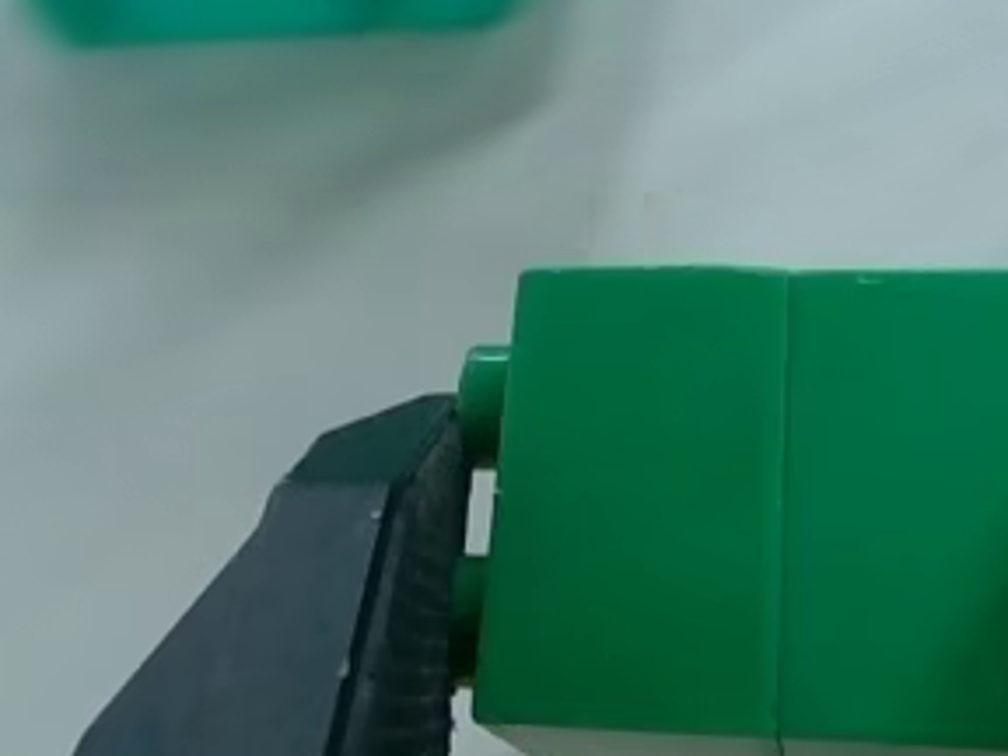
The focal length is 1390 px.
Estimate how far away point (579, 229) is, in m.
0.318
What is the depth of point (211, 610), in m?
0.070
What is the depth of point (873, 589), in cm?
8.8
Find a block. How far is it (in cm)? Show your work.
Position in the image: (638, 428)
Endpoints: (490, 526), (774, 528)
Apparent span = √((774 − 490)² + (528 − 526)²) = 284 px
Physical span ≈ 1.9 cm
Depth = focal length × physical span / apparent span = 1390 × 1.9 / 284 = 9.3 cm
